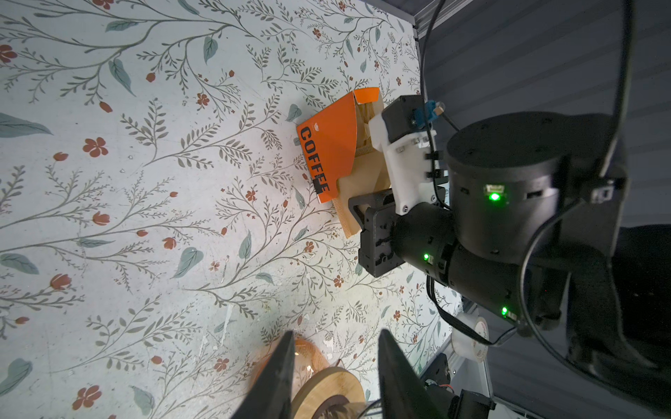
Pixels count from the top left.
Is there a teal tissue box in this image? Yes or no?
No
what is distance of the orange box at (x=327, y=152) to the camera
A rough figure will do. Don't guess: give N/A if it isn't shown.
31 centimeters
